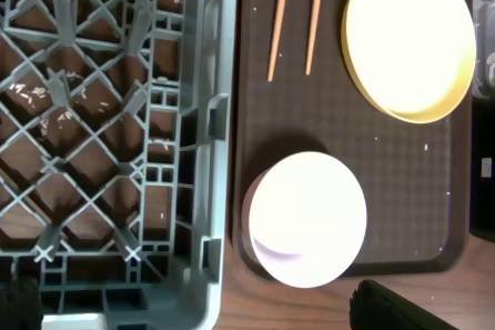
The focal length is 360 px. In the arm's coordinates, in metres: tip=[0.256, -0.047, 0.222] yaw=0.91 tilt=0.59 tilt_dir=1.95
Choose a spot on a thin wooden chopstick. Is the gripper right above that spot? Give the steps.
Thin wooden chopstick: at (282, 0)
Where the gripper would land: (114, 220)
Gap right in the picture ≈ 0.160 m
Gap up in the picture ≈ 0.216 m
Picture right, in the arm's axes = (cos(yaw), sin(yaw)) = (cos(0.91), sin(0.91)) = (0.614, 0.790)
Picture up, in the arm's axes = (-sin(yaw), cos(yaw)) = (-0.790, 0.614)
Move = gap right × picture right + gap up × picture up = 0.160 × (0.614, 0.790) + 0.216 × (-0.790, 0.614) = (-0.072, 0.259) m
New position = tip + move = (0.256, -0.047) + (-0.072, 0.259) = (0.184, 0.212) m
Length of the move = √((-0.072)² + 0.259²) = 0.269 m
Lined up (within 0.02 m)? 0.269 ≥ 0.02, so no
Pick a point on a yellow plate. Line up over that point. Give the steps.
Yellow plate: at (408, 45)
Where the gripper would land: (114, 220)
Gap right in the picture ≈ 0.329 m
Gap up in the picture ≈ 0.193 m
Picture right, in the arm's axes = (cos(yaw), sin(yaw)) = (cos(0.91), sin(0.91)) = (0.614, 0.790)
Picture up, in the arm's axes = (-sin(yaw), cos(yaw)) = (-0.790, 0.614)
Move = gap right × picture right + gap up × picture up = 0.329 × (0.614, 0.790) + 0.193 × (-0.790, 0.614) = (0.050, 0.378) m
New position = tip + move = (0.256, -0.047) + (0.050, 0.378) = (0.306, 0.331) m
Length of the move = √(0.050² + 0.378²) = 0.381 m
Already lined up (within 0.02 m)? 0.381 ≥ 0.02, so no
